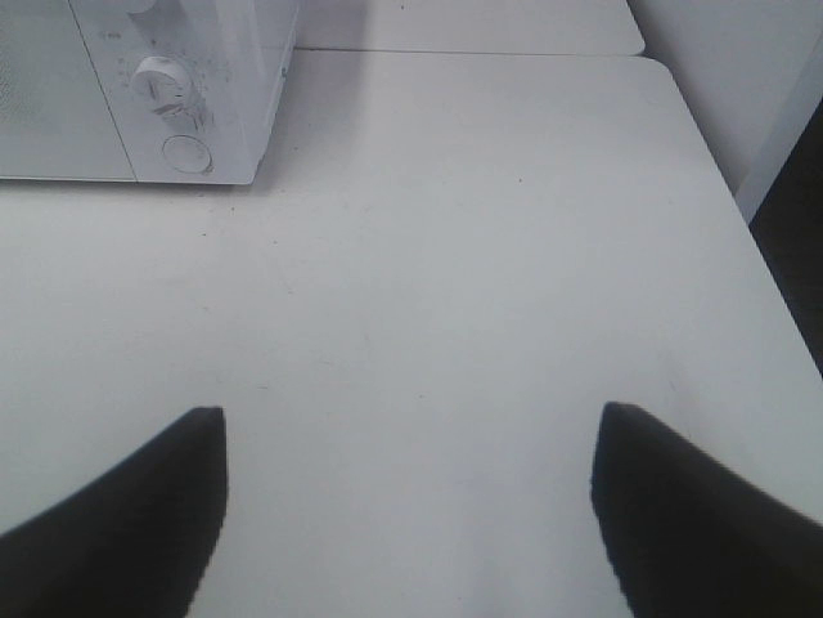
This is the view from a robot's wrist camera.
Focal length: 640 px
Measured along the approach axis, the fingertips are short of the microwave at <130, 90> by 37.3cm.
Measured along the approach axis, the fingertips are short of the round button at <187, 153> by 39.8cm.
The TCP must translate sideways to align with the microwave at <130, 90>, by 18.8cm to the left.
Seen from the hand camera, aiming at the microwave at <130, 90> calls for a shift up.
